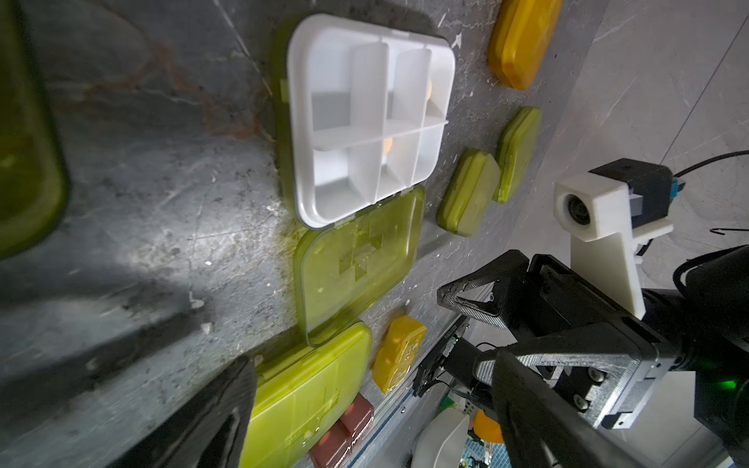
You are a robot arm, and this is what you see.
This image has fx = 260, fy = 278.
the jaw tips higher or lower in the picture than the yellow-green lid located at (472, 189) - Lower.
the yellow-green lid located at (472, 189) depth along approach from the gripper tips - 14.2 centimeters.
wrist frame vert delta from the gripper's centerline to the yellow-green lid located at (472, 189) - Up 1.5 centimeters.
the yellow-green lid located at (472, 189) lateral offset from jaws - Right 8.1 centimeters.
